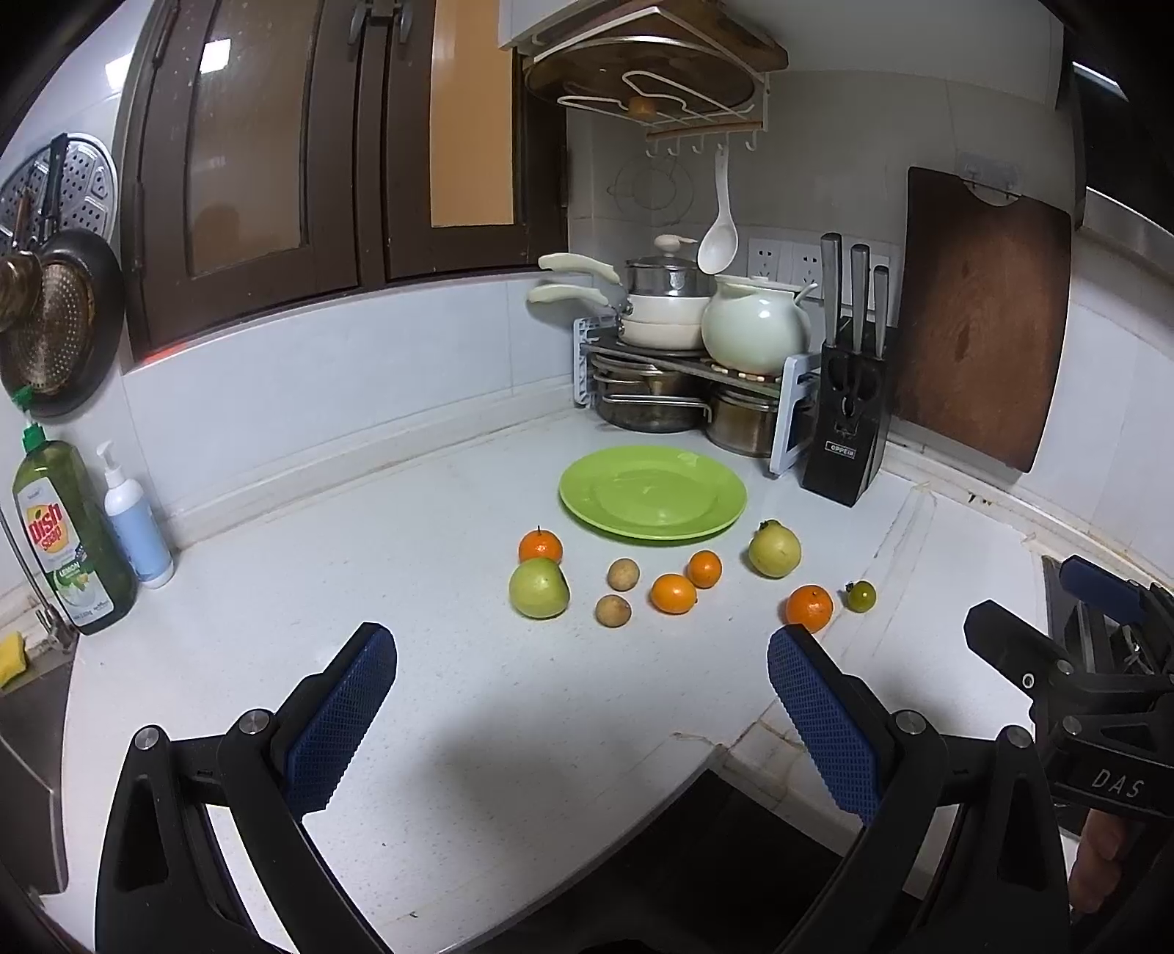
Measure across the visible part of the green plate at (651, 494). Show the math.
Physical span ≈ 22.1 cm
Edges: (558, 494), (747, 494)
Apparent span = 747 - 558 = 189 px
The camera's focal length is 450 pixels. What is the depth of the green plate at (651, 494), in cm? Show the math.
Depth = focal length · physical span / apparent span = 450 · 22.1 / 189 = 52.6 cm
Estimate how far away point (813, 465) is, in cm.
53.6
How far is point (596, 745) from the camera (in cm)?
26.2
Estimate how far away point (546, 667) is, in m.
0.321
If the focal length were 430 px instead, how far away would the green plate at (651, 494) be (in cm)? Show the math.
Depth = focal length · physical span / apparent span = 430 · 22.1 / 189 = 50.3 cm
